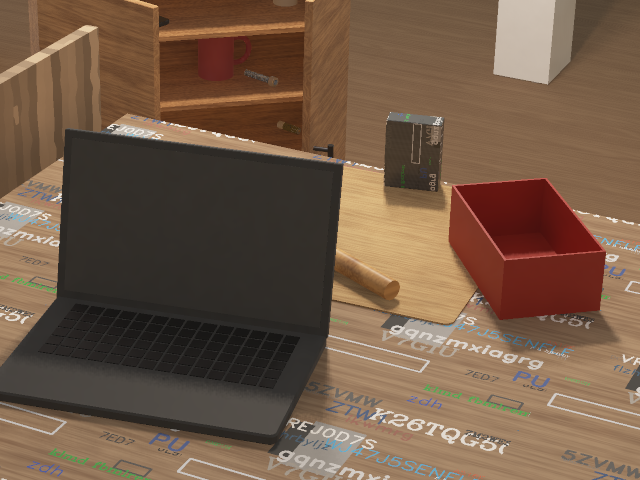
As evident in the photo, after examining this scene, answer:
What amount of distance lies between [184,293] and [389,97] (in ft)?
8.022

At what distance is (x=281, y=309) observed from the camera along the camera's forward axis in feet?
6.534

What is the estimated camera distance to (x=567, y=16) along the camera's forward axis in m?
4.527

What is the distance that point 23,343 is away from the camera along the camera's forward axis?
1.956 meters

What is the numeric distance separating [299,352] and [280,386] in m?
0.074

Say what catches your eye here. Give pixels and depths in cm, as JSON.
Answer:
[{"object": "laptop", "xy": [184, 287], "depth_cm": 201.3}, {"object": "box", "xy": [413, 151], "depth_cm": 233.0}]

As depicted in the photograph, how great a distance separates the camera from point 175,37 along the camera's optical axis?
3197 millimetres

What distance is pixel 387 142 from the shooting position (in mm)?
2332

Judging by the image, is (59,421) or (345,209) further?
(345,209)

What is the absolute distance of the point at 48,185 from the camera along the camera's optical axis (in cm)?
234.3

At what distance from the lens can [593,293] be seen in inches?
81.21

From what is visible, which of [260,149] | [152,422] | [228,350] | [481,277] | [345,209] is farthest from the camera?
[260,149]

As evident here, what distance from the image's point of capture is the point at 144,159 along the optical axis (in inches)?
78.45

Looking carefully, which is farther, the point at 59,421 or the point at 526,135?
the point at 526,135

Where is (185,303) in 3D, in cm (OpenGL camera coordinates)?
(-15.1, -7.1, -201.7)

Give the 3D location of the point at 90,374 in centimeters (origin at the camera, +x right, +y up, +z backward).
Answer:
(-24.3, -14.2, -190.2)

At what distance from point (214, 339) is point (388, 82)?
2.584 metres

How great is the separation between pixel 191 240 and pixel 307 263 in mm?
134
